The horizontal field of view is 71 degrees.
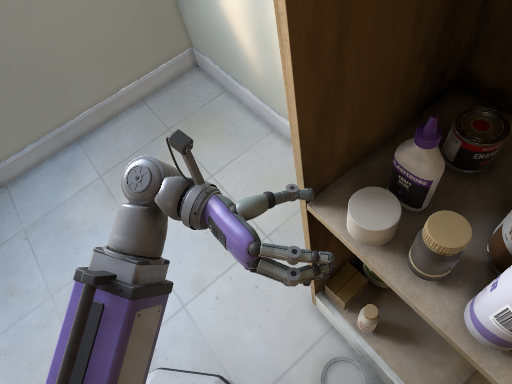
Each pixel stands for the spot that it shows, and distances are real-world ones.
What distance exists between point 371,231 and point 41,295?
4.096 feet

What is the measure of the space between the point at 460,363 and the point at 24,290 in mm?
1395

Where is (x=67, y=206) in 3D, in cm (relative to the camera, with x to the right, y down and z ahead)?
(-77.3, 5.9, 147.1)

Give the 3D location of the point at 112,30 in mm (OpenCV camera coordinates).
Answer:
(-591, -665, 1478)

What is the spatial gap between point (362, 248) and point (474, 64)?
1.224 feet

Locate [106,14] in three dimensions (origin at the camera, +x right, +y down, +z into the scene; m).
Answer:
(-0.594, -0.706, 1.426)

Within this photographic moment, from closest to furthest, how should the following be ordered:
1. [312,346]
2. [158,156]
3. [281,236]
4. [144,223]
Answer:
[144,223] → [312,346] → [281,236] → [158,156]

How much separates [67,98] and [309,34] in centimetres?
149.5

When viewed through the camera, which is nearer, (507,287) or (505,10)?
(507,287)

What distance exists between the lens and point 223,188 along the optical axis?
138.8 cm

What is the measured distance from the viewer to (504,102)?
600 mm

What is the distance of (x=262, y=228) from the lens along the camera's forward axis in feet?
4.16

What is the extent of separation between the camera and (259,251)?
1.302ft

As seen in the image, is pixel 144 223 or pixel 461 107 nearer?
pixel 144 223

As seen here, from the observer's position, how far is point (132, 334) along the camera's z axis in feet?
1.45

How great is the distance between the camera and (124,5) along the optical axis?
1.45m

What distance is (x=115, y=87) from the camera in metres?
1.64

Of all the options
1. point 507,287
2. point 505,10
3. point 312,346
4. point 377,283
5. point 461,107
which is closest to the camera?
point 507,287

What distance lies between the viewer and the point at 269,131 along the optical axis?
1.50 metres

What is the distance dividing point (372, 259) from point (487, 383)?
1.323 feet

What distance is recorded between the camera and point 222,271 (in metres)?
1.21

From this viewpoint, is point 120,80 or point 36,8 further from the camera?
point 120,80

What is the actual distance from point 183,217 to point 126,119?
4.592 ft
